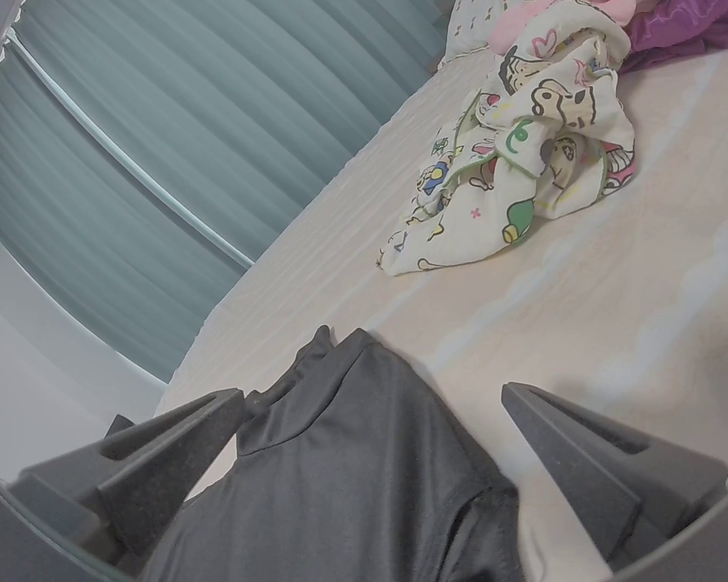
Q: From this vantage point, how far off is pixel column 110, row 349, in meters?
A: 1.874 meters
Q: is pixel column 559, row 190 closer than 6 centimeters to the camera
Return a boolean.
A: false
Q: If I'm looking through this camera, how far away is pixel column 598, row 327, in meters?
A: 0.111 meters
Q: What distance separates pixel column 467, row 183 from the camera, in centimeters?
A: 19.4 centimeters
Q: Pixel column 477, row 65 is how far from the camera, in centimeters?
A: 53.7 centimeters
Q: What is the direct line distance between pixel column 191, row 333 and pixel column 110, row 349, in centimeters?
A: 86.9 centimeters
